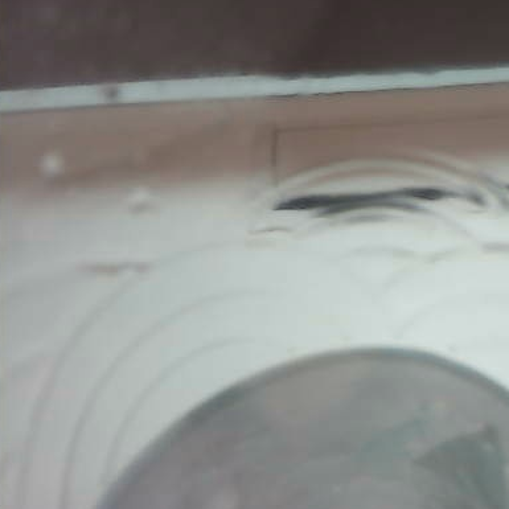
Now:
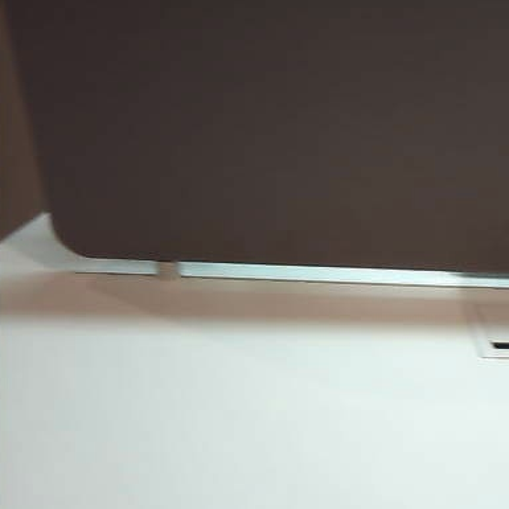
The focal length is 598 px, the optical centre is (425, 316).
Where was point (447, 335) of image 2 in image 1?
[203, 204]
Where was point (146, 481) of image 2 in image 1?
out of view
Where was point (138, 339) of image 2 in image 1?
out of view
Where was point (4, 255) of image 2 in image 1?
out of view
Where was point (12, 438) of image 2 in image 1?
out of view
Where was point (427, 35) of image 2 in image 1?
out of view
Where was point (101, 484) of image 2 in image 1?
out of view
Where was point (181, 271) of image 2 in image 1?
out of view
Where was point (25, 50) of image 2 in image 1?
out of view
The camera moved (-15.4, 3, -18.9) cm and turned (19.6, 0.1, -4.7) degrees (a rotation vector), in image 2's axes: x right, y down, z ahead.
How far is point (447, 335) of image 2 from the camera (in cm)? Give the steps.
In image 1: (203, 204)
Lens distortion: small
Without the rotation = (203, 204) rotated by (-19.6, -0.1, 4.7) degrees = (205, 393)
Parallax in x = 205 - 447 = -242 px
Pixels from centre = 205 - 425 = -220 px
Depth = (focal length * move right - pixels from centre * move ahead) / parallax = (598 * (-15.4) - (-220) * (-18.9)) / (-242) = (-9209.2 - 4158) / (-242) = -13367.2 / (-242) = 55.2 cm
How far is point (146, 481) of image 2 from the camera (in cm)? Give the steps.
In image 1: out of view, so can't triangulate
Depth by eye: about 35.8 cm
